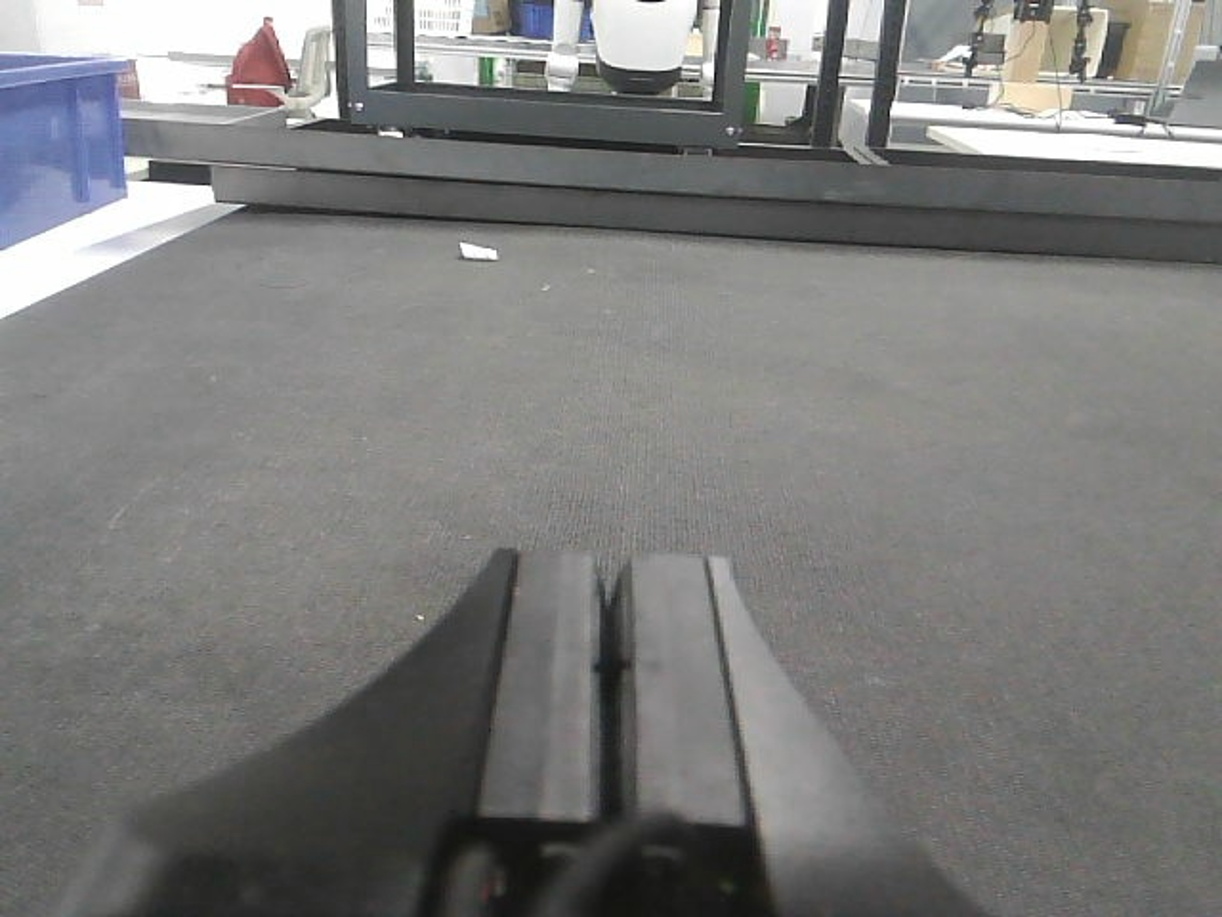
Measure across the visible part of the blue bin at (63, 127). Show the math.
Actual size ≈ 15.0 cm
Edge pixels: (63, 58), (63, 222)
Size in the image = 222 - 58 = 164 px
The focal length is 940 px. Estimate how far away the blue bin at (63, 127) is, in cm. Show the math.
Distance = focal length * actual size / size in the image = 940 * 15.0 / 164 = 86.0 cm
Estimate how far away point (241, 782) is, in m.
0.073
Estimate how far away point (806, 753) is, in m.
0.081
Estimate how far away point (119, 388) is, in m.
0.536
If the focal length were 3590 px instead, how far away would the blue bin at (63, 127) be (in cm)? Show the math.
Distance = focal length * actual size / size in the image = 3590 * 15.0 / 164 = 328.4 cm
